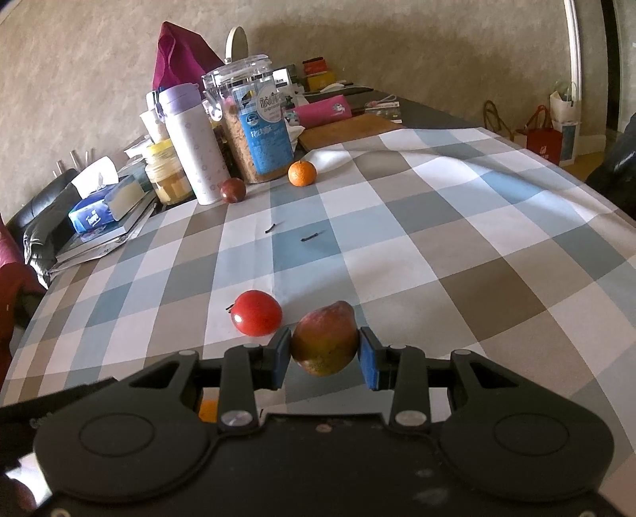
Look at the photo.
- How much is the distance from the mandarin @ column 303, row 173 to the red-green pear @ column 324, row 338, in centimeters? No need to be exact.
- About 30 centimeters
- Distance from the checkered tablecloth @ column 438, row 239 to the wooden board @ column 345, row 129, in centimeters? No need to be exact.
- About 35 centimeters
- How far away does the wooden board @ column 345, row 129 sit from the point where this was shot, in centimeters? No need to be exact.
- About 52 centimeters
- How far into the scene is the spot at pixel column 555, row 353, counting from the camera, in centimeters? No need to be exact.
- About 14 centimeters
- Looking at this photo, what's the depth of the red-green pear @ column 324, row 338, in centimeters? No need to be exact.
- About 13 centimeters
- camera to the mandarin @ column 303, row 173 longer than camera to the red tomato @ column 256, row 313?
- Yes
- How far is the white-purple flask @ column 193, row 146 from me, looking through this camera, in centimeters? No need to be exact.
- About 38 centimeters
